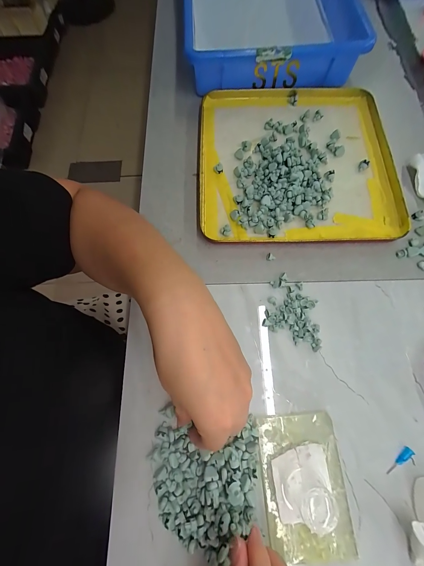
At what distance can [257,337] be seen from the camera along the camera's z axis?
0.26 m

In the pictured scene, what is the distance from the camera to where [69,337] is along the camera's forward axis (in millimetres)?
371

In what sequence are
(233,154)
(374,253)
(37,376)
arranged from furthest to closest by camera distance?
(37,376)
(233,154)
(374,253)

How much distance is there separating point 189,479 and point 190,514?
2.3 centimetres

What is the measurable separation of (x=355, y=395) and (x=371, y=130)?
1.103 feet

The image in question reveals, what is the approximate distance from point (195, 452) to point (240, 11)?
22.98 inches

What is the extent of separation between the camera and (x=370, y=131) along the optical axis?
33.9 centimetres

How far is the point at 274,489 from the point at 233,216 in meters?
0.27

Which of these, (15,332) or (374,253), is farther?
(15,332)

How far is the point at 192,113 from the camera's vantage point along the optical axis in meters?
0.36

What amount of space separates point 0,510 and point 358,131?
754 millimetres

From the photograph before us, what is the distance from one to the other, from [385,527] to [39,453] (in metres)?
0.47

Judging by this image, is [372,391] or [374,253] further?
[374,253]

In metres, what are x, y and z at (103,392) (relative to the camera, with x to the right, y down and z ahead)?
(-0.180, 0.183, 0.419)

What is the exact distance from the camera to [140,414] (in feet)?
0.79

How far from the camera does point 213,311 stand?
182mm

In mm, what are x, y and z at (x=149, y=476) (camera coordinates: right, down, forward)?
(-56, 173, 225)

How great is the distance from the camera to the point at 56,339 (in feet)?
1.20

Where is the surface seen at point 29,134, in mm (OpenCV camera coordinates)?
(-1077, -876, 1487)

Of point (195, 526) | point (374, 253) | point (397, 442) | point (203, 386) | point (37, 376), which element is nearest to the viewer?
point (203, 386)

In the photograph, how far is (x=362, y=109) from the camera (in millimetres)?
352

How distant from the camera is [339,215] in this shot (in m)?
0.30

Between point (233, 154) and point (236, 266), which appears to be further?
point (233, 154)
